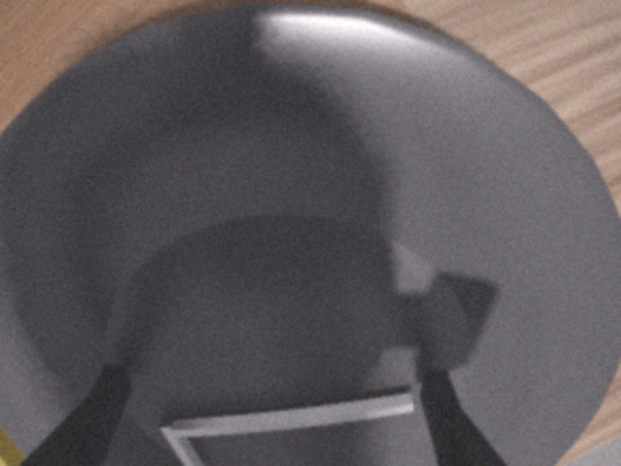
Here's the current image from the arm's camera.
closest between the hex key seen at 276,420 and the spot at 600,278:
The spot at 600,278.
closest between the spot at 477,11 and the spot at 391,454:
The spot at 477,11.
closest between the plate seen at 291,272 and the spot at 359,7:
The spot at 359,7.
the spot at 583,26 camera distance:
3.0 in.
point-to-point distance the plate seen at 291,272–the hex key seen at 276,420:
2.0 in.
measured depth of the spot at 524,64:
3.2 in.
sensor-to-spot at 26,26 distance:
2.9 in.
